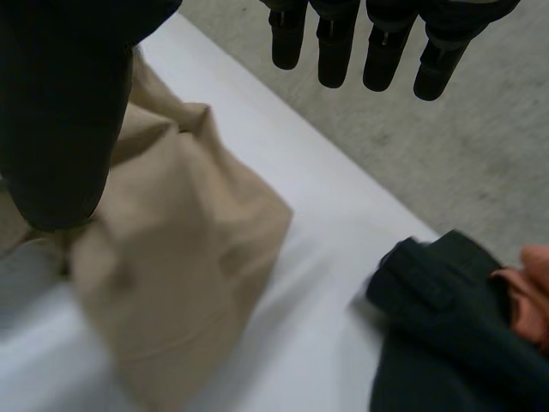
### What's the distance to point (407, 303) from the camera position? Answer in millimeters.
253

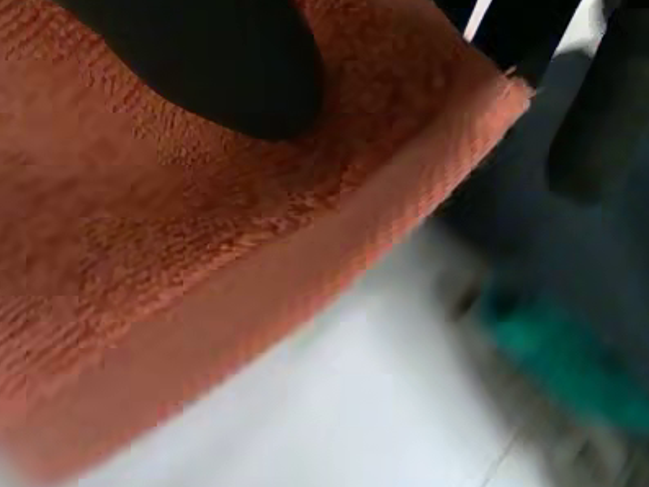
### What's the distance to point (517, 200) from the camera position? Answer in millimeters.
177

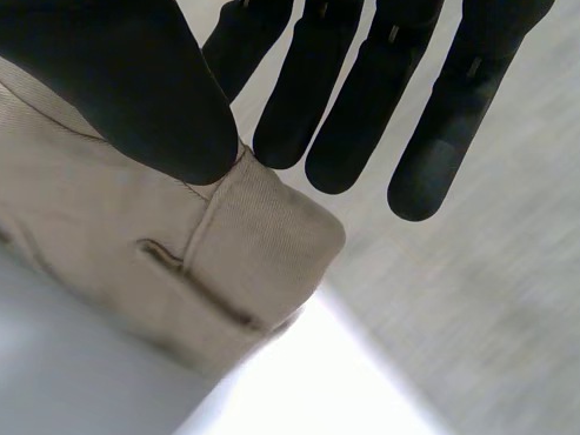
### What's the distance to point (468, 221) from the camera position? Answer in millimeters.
551

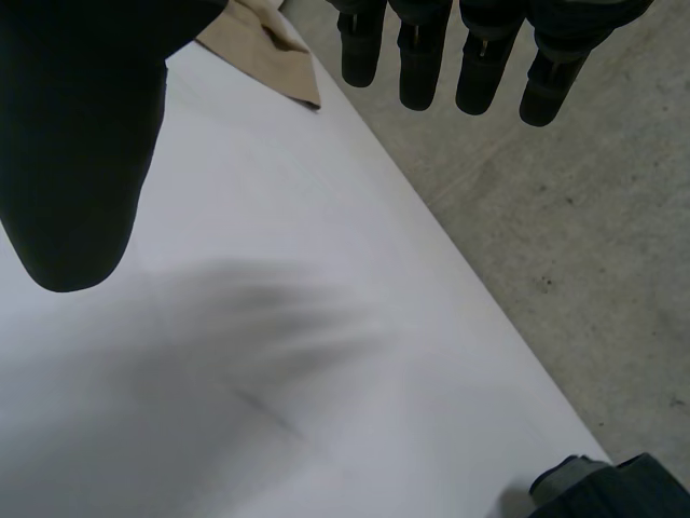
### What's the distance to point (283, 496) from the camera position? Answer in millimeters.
182

